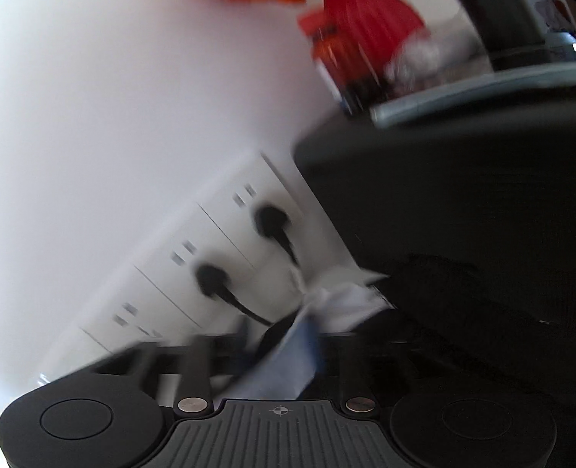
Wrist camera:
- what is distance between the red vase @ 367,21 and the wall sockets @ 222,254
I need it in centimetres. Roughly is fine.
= 27
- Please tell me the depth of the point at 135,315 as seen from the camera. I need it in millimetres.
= 250
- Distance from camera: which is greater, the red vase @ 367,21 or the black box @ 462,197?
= red vase
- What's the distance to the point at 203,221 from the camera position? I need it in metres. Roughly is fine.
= 0.27
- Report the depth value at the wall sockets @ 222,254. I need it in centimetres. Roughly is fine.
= 28
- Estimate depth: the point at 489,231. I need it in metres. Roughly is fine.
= 0.16
